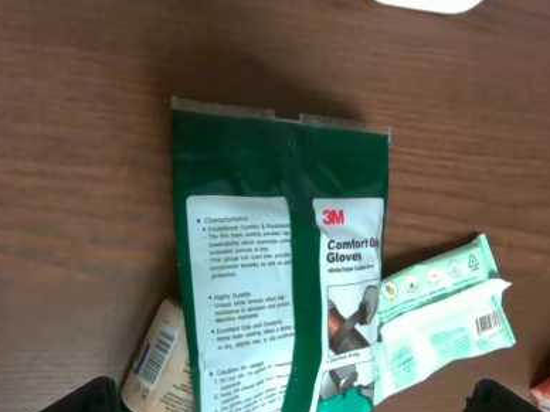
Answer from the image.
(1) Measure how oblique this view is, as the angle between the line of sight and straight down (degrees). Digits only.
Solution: 16
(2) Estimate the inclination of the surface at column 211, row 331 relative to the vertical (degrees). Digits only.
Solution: 75
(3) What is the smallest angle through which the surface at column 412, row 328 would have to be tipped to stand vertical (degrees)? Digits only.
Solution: 83
